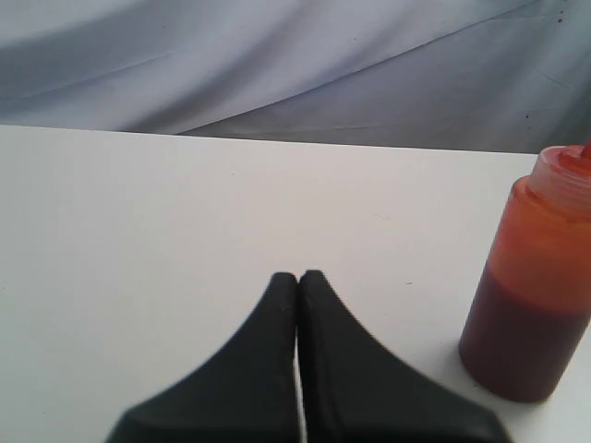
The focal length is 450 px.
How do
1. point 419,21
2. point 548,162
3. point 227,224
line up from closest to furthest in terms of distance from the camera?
1. point 548,162
2. point 227,224
3. point 419,21

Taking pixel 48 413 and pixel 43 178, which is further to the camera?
pixel 43 178

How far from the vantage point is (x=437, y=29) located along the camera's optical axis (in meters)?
1.116

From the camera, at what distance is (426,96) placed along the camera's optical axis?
1.202 meters

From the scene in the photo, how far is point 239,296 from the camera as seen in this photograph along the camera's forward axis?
0.384 m

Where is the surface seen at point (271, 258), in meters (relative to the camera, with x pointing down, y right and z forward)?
(0.054, -0.021, 0.428)

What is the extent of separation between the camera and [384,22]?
107.8 centimetres

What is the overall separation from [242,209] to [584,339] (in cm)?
33.4

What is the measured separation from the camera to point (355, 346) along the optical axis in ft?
0.268

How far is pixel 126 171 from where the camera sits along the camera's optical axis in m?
0.564

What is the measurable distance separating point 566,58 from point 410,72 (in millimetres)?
452

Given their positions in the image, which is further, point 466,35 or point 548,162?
point 466,35

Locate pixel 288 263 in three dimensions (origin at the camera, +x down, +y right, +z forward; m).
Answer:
(0.058, -0.005, 0.424)

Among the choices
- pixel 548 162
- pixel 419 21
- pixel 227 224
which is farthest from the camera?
pixel 419 21

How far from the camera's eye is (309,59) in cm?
108.1

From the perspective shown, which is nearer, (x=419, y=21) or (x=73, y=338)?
(x=73, y=338)

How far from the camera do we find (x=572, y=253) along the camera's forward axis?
24.0 centimetres

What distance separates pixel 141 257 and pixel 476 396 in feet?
0.977

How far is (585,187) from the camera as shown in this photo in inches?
9.04

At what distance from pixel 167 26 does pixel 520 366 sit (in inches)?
35.80

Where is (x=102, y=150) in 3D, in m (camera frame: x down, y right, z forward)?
(-0.067, -0.256, 0.610)

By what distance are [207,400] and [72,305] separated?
348 mm

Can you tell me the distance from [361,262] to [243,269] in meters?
0.111
